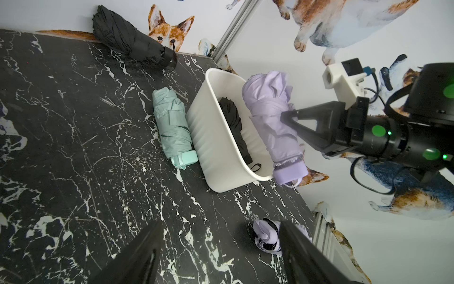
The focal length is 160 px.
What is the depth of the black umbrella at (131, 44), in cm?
35.1
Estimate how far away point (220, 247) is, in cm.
31.1
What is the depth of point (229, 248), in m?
0.320
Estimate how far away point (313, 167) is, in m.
0.576
